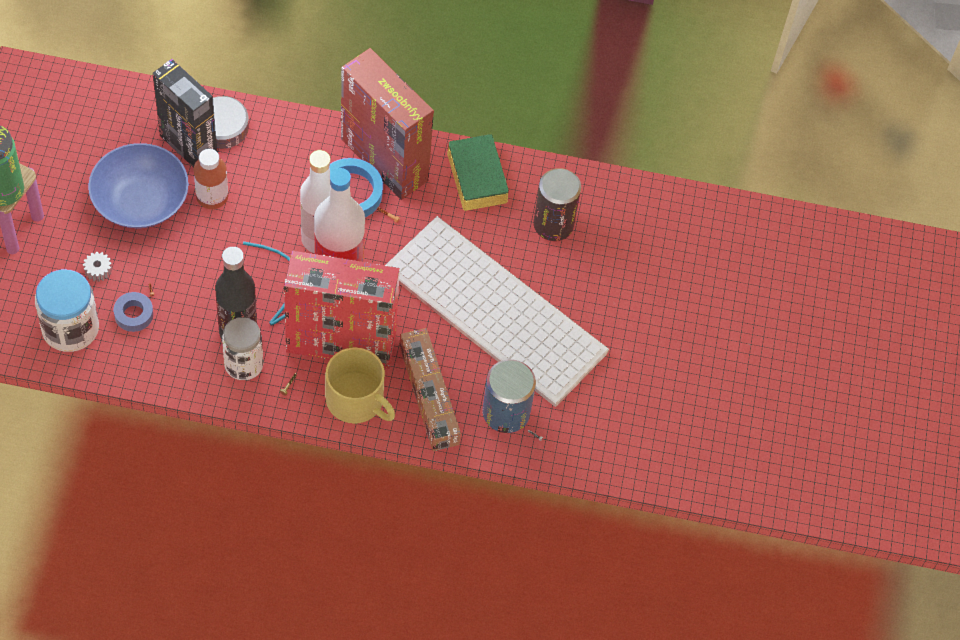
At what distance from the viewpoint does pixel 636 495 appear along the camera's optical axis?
3291 millimetres

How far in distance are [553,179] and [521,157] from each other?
0.574 ft

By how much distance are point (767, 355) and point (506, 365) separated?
44.4 centimetres

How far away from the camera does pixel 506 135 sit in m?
4.373

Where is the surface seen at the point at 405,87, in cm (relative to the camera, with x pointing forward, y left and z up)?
(337.7, 11.6, 36.1)

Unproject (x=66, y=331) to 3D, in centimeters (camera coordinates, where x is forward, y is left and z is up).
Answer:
(328.5, 62.5, -1.7)

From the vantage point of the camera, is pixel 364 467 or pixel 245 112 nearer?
pixel 245 112

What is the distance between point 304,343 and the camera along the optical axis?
333.6 cm

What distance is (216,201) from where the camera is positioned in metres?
3.470

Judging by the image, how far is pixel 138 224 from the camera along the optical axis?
3.450m

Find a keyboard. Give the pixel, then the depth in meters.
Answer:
[496,309], 3.412 meters

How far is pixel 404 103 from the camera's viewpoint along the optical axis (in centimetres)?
336.3

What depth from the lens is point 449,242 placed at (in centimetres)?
346.7

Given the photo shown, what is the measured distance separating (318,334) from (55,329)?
0.396m

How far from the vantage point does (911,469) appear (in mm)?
3342

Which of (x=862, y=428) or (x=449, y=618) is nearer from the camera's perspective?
(x=862, y=428)

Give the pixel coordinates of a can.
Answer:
[557,204]

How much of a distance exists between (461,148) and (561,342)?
37.7 centimetres

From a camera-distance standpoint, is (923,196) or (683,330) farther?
(923,196)
